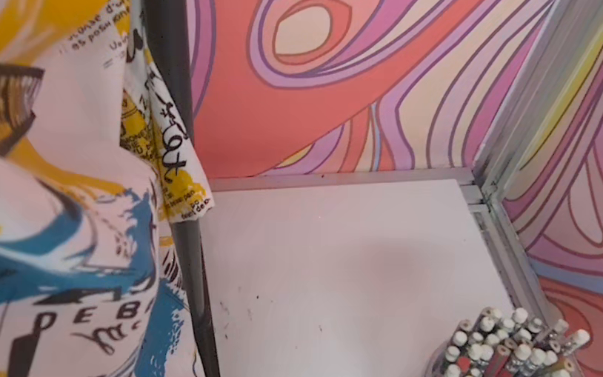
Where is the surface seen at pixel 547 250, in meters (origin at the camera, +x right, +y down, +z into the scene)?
(0.270, 0.068, 0.615)

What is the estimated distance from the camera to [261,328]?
50.3 centimetres

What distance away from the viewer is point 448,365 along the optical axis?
1.033 ft

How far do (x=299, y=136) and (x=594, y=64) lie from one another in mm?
298

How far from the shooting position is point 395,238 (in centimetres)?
59.6

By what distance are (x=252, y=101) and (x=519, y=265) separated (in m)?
0.36

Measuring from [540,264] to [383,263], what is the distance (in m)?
0.19

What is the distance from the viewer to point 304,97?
58.3 centimetres

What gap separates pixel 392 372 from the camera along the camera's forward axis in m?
0.49

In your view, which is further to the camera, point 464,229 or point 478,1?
point 464,229

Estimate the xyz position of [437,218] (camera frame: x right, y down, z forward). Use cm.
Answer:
(15.3, 3.5, 62.2)

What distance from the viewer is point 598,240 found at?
1.788ft

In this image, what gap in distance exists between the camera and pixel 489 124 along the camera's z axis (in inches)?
25.59

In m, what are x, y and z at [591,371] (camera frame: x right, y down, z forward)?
(0.287, 0.176, 0.556)

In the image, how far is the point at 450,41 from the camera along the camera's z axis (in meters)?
0.56

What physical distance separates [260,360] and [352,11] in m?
0.34

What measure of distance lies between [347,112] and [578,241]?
270 mm

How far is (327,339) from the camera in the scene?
506 millimetres

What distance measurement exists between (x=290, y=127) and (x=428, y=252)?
0.679 ft
